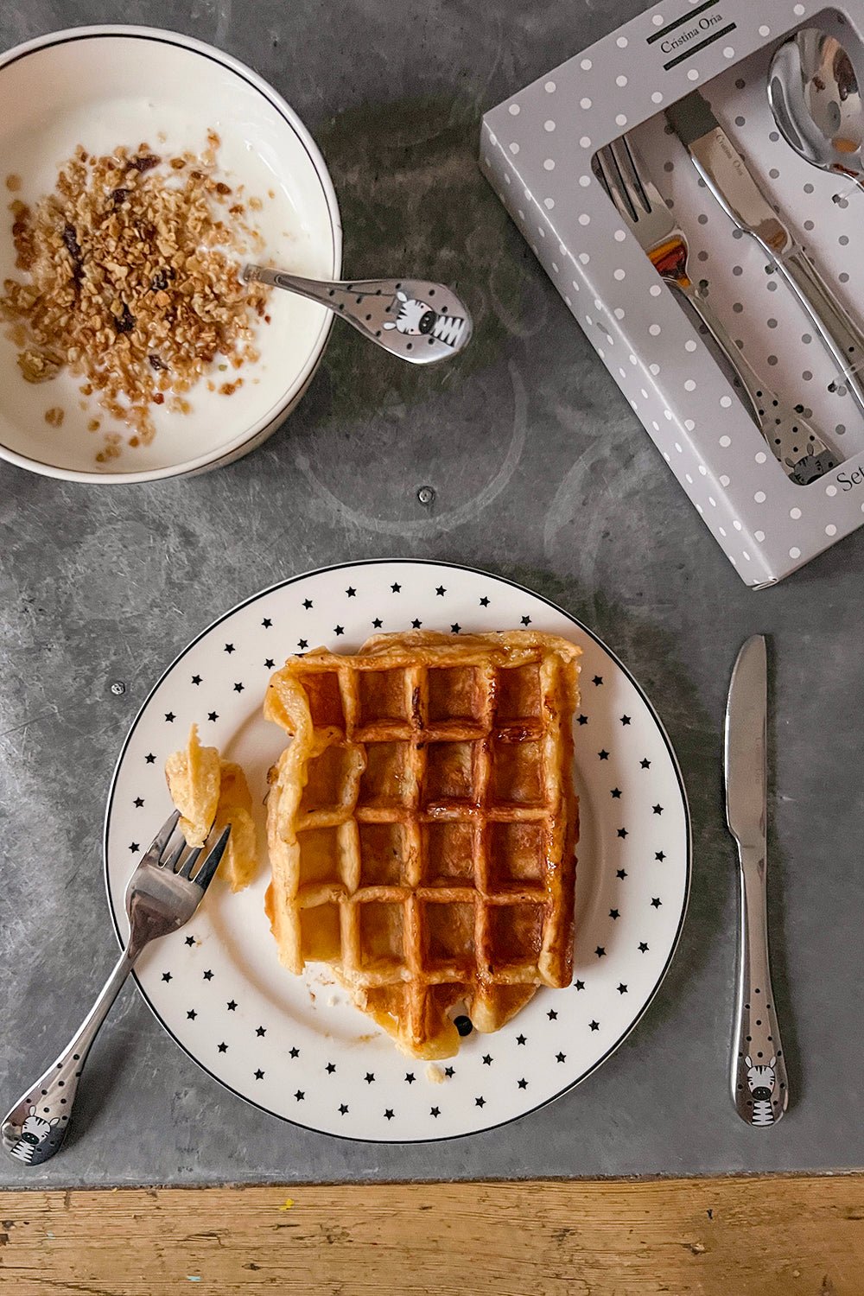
Prompt: Compute the depth of the fork at pixel [674, 272] in camera coordinates.
(a) 29.4 in
(b) 53.4 in
(c) 16.2 in
Response: c

Prompt: So how far away from us is the spoon with zebra handle at pixel [386, 310] in this picture?
(a) 4.2 in
(b) 7.8 in
(c) 14.5 in
Response: c

Prompt: Need depth of the knife at pixel [752, 930] from the camera.
(a) 9.8 in
(b) 17.0 in
Response: b

Prompt: What's the depth of the white plate at pixel [313, 1013] in this frame?
(a) 16.7 in
(b) 11.0 in
(c) 4.7 in
(d) 7.2 in
Response: a

Prompt: Tell me the distance from the viewpoint to the waffle at pixel [428, 824].
(a) 15.8 in
(b) 10.5 in
Response: a

Prompt: What distance separates pixel [20, 846] from the white plate at pixel [313, 1013]?
(a) 2.4 in
(b) 9.8 in
(c) 19.8 in
(d) 4.9 in
Response: d

